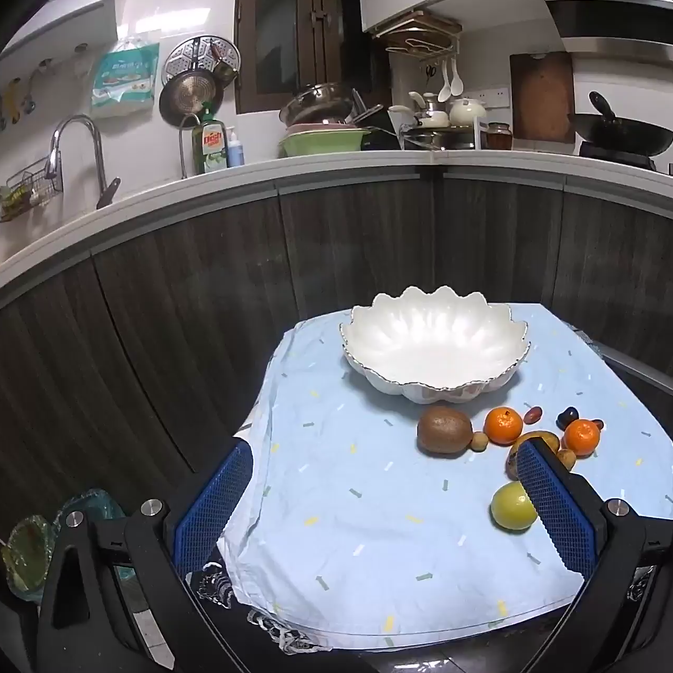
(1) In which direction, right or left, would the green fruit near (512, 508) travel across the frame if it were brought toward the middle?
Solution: Left
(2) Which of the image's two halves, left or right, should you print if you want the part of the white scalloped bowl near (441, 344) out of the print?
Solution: Left
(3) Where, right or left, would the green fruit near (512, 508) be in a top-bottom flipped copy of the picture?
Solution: Right
